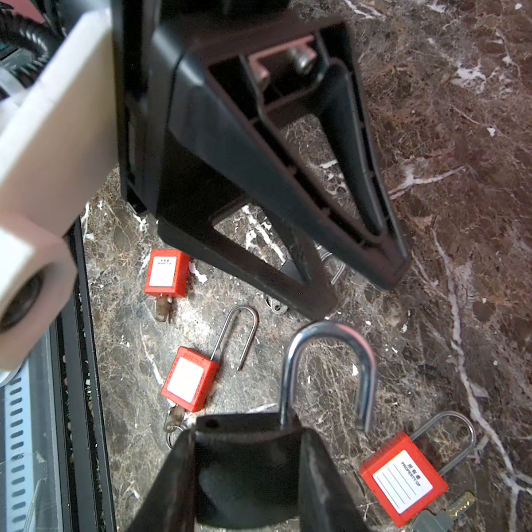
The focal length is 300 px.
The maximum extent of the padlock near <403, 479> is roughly 9 cm.
